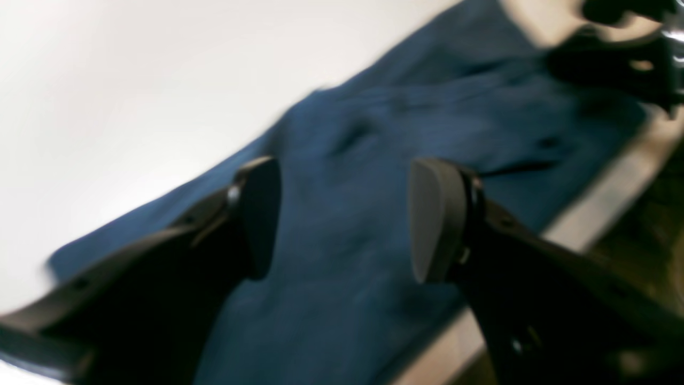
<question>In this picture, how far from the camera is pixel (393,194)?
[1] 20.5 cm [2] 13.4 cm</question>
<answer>1</answer>
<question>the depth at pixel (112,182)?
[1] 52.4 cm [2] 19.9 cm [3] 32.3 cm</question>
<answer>2</answer>
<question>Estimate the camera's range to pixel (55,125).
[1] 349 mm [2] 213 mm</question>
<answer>2</answer>
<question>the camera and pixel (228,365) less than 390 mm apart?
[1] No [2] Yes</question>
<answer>2</answer>
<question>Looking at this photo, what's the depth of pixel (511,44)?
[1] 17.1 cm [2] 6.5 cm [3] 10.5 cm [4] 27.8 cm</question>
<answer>4</answer>
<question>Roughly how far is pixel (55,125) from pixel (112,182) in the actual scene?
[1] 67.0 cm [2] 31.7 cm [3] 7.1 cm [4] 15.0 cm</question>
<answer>3</answer>
